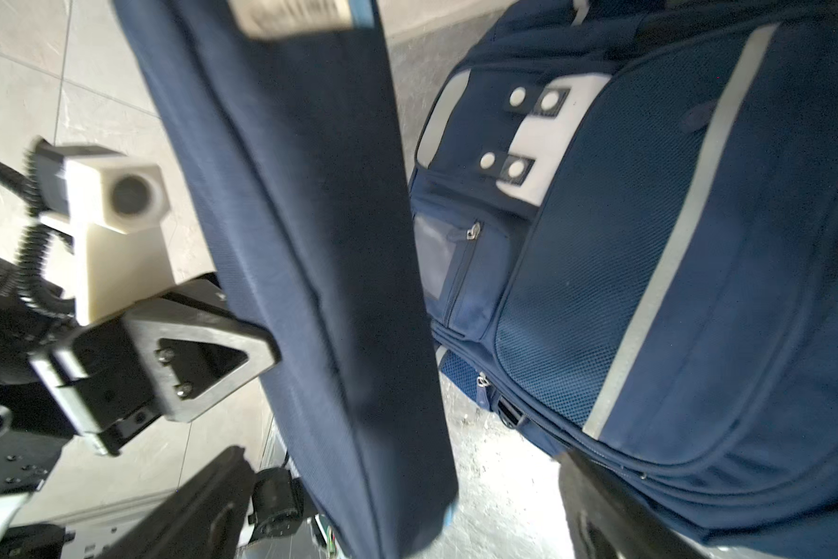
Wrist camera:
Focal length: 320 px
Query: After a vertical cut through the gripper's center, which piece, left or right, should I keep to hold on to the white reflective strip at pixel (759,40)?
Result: Right
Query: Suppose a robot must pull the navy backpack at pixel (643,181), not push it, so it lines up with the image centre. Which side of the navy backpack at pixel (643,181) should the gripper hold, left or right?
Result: Left
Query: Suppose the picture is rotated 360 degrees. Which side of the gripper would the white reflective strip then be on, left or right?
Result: Right
